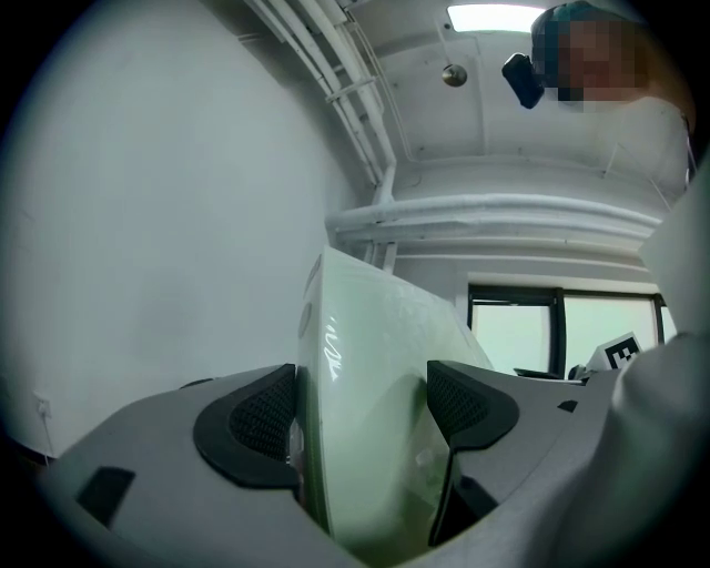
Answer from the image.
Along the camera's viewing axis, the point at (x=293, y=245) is 1.09 m out.
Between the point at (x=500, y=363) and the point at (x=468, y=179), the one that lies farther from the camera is the point at (x=468, y=179).
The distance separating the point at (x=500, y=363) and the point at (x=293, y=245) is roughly 1.86 m.
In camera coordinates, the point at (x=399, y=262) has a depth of 1.50 m.
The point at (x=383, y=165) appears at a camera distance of 1.44 m.
